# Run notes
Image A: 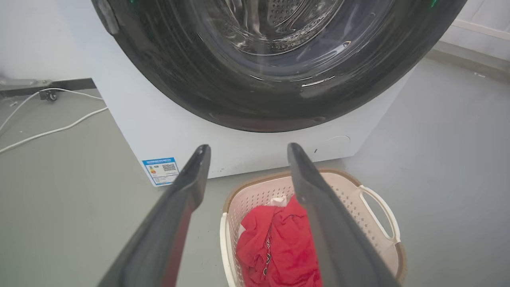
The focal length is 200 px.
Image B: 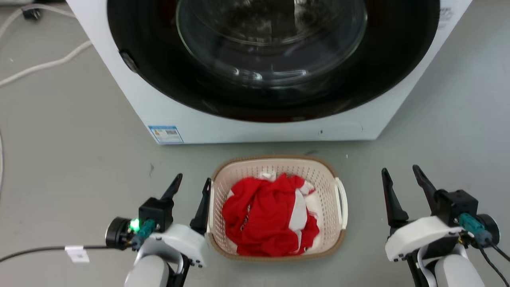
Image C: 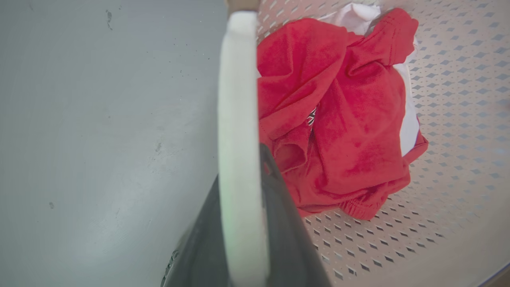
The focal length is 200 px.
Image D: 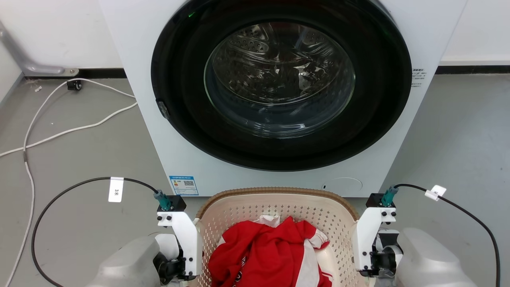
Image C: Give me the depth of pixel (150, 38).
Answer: 436mm
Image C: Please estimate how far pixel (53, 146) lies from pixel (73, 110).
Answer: 89mm
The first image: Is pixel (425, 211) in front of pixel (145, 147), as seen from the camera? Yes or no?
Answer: no
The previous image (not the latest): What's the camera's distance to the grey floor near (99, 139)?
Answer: 419mm
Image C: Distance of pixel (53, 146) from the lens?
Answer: 400mm
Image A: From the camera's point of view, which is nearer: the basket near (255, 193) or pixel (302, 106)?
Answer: pixel (302, 106)
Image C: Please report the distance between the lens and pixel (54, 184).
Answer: 402mm
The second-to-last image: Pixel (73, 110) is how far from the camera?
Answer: 408mm
